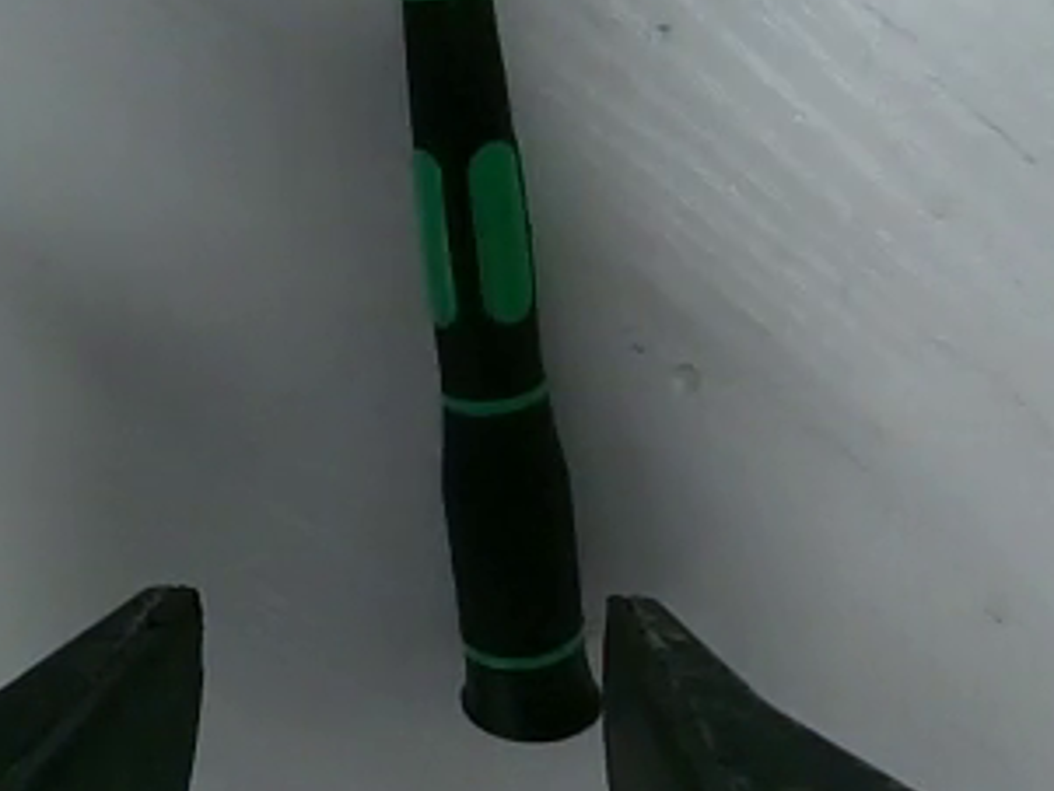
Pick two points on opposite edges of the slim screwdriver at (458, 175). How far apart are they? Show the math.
True size: about 1.2 cm
Edges: (414, 180), (518, 170)
Apparent size = sqrt((518 - 414)^2 + (180 - 170)^2) = 104 px
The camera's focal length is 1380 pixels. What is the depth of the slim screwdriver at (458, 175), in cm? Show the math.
Distance from the camera = focal length * true size / apparent size = 1380 * 1.2 / 104 = 15.9 cm
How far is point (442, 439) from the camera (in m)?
0.171
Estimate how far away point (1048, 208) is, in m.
0.156
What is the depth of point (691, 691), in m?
0.109
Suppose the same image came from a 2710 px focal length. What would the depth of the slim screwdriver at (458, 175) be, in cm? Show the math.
Distance from the camera = focal length * true size / apparent size = 2710 * 1.2 / 104 = 31.3 cm
